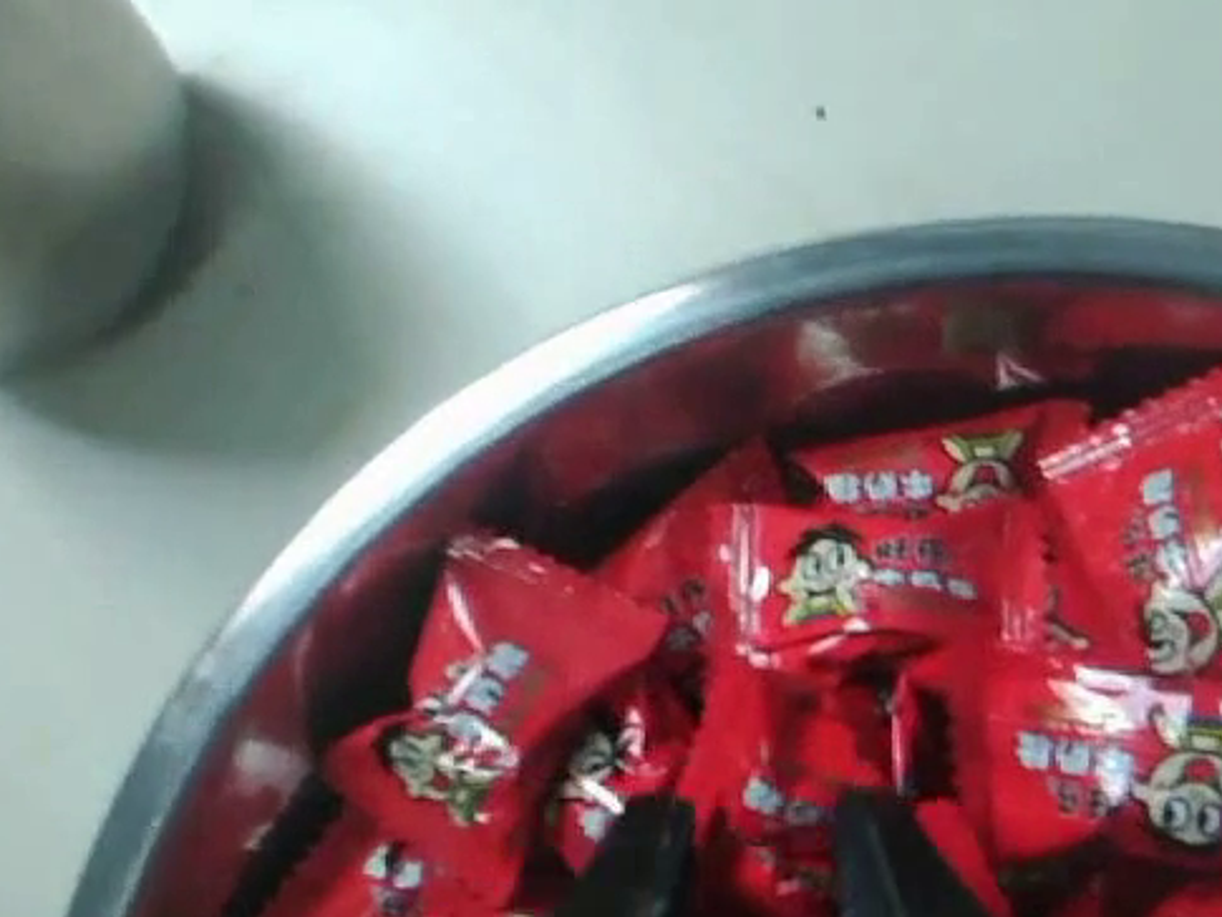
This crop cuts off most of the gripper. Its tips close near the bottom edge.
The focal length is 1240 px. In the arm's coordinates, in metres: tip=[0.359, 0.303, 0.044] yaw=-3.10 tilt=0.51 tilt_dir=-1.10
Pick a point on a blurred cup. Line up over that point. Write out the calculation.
Blurred cup: at (56, 149)
Where the gripper would land: (809, 850)
Offset right in the image ≈ -0.099 m
Offset up in the image ≈ 0.087 m
Image right, in the arm's axes = (cos(yaw), sin(yaw)) = (cos(-3.10), sin(-3.10)) = (-0.999, -0.042)
Image up, in the arm's axes = (-sin(yaw), cos(yaw)) = (0.042, -0.999)
Move = offset right × image right + offset up × image up = -0.099 × (-0.999, -0.042) + 0.087 × (0.042, -0.999) = (0.103, -0.083) m
Target = tip + move = (0.359, 0.303) + (0.103, -0.083) = (0.462, 0.220) m
Length of the move = √(0.103² + (-0.083)²) = 0.132 m
Lined up to begin with (within 0.02 m)? 0.132 ≥ 0.02, so no
